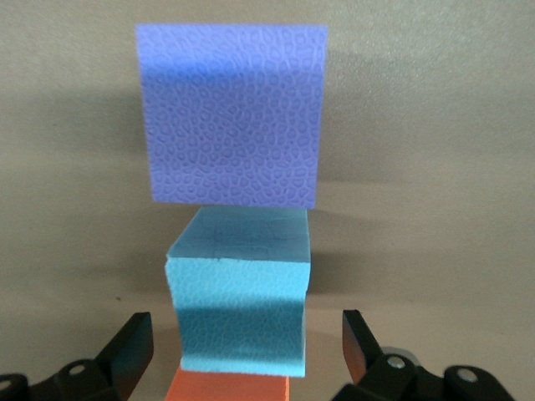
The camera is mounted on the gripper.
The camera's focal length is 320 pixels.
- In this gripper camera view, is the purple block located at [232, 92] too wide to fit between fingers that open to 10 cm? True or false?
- false
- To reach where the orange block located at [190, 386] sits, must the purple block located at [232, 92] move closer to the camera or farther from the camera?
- farther
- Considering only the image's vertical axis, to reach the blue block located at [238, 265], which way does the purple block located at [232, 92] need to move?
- down
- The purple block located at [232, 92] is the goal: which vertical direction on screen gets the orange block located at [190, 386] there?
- up
